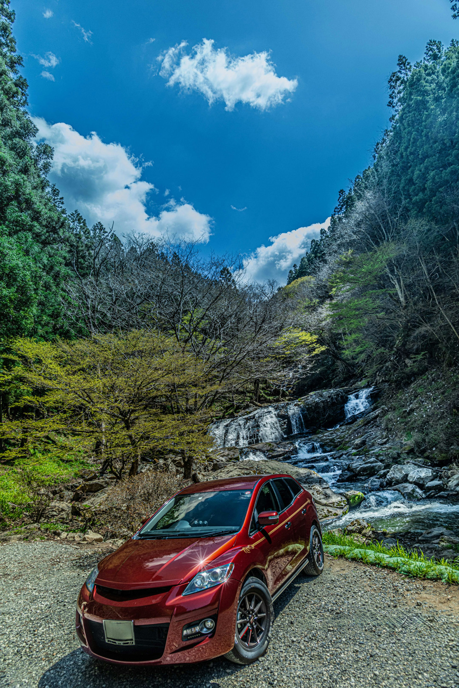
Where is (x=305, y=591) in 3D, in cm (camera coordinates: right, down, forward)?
(92, 299, 404)

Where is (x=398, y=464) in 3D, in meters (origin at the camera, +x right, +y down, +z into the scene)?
(6.30, 4.51, 12.47)

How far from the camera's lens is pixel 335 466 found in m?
14.8

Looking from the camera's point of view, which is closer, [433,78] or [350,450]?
[350,450]

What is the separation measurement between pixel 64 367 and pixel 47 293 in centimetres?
1068

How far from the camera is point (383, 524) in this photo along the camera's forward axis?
7.99 metres

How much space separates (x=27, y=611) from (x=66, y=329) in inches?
694

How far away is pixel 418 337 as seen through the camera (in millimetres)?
18375

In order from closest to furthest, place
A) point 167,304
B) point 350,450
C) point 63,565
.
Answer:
point 63,565
point 167,304
point 350,450

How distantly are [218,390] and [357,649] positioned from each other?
8553mm

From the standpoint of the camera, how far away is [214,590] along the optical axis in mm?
2498

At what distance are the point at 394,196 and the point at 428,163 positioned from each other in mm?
5648

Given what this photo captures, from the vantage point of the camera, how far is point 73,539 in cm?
695

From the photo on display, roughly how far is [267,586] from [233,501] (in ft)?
2.64

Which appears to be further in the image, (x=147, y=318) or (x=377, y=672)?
(x=147, y=318)

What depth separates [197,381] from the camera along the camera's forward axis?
33.1ft

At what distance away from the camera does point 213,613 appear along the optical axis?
8.02 ft

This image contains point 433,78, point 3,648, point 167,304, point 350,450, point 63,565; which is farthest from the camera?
point 433,78

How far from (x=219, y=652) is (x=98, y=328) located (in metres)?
14.0

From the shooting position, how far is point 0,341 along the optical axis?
14.2 m

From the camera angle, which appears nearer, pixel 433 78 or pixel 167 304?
pixel 167 304

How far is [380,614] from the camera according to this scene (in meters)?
3.40

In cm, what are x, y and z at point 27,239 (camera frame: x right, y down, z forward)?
(-1053, -545, 1745)
